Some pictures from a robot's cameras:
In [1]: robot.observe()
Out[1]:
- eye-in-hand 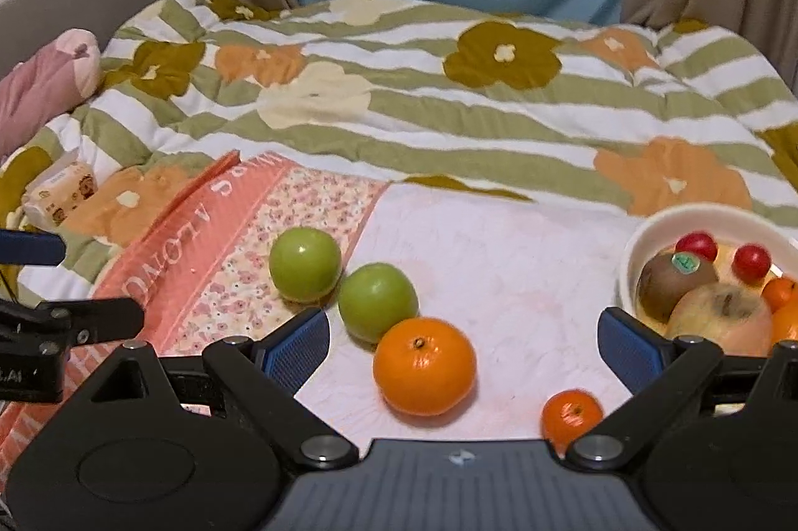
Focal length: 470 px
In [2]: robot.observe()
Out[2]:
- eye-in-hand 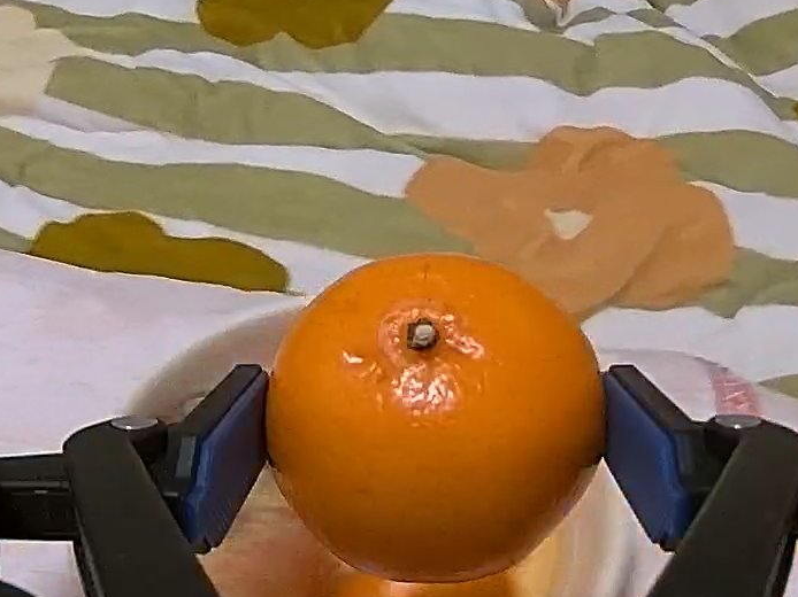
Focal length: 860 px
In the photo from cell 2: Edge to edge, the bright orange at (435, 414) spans 52 mm.
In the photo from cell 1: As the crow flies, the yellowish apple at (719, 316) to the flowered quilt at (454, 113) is 667 mm.
